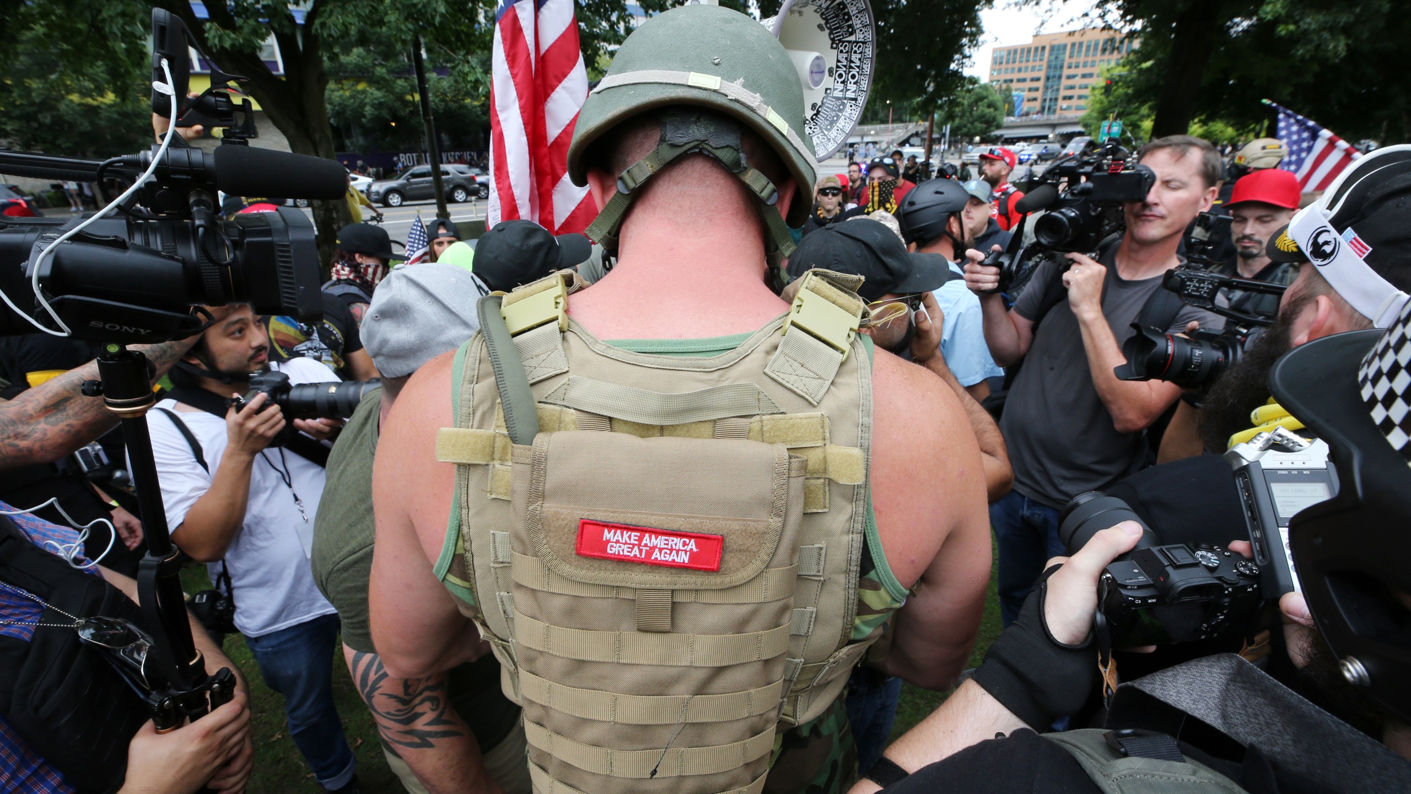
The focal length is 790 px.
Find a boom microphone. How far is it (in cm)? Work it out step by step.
Position in the image: (248, 172)
Edges: (122, 161), (348, 181)
Span in pixels = √((348 - 122)² + (181 - 161)²) = 227 px
Physical span ≈ 20.4 cm
Depth = focal length · physical span / span in pixels = 790 · 20.4 / 227 = 71.0 cm
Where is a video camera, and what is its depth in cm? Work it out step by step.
Position in the image: (1163, 581)
Edges: (1059, 527), (1250, 623)
Span in pixels = √((1250 - 1059)² + (623 - 527)²) = 214 px
Physical span ≈ 16.9 cm
Depth = focal length · physical span / span in pixels = 790 · 16.9 / 214 = 62.4 cm
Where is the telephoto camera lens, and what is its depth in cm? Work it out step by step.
Position in the image: (1177, 356)
Edges: (1124, 355), (1238, 356)
Span in pixels = √((1238 - 1124)² + (356 - 355)²) = 114 px
Physical span ≈ 14.8 cm
Depth = focal length · physical span / span in pixels = 790 · 14.8 / 114 = 102.6 cm
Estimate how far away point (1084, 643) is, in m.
0.651
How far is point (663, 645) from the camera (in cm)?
58.5
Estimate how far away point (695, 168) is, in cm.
69.1
